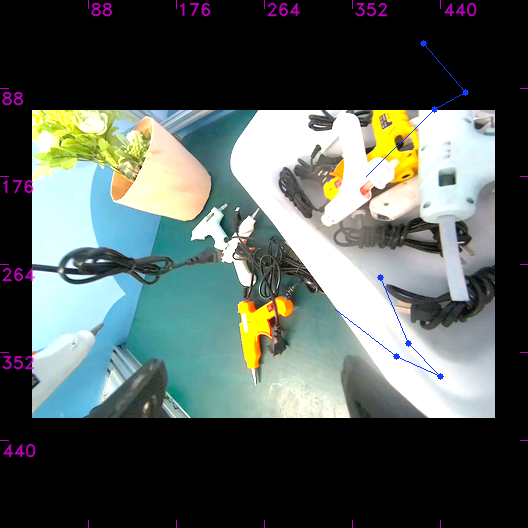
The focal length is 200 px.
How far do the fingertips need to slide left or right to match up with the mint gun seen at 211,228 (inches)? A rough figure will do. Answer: 4 in left
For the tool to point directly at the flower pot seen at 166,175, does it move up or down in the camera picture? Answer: up
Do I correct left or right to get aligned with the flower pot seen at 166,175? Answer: left
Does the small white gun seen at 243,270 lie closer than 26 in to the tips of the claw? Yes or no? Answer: yes
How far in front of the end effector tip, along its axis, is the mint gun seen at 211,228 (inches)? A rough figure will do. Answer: 15 in
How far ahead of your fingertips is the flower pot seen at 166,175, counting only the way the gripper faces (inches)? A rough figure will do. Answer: 16 in
